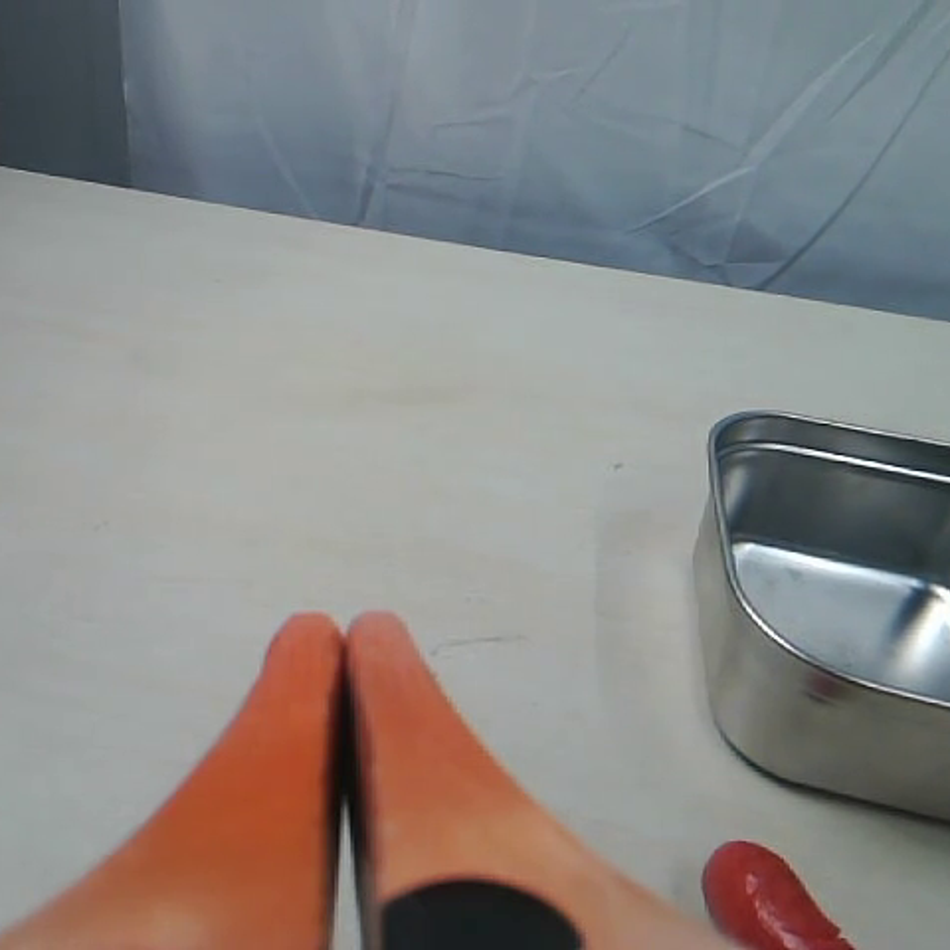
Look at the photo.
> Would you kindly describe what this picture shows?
Two orange gripper fingers are held together over a pale table, with a shiny metal container and a rounded red object on the right and a greyish sheet hanging behind.
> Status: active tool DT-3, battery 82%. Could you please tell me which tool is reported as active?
The active tool is DT-3.
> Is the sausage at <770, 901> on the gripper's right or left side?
Right.
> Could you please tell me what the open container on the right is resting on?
The open container is resting on a pale tabletop.
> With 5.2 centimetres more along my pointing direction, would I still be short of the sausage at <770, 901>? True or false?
True.
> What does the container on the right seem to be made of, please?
Shiny metal, perhaps stainless steel
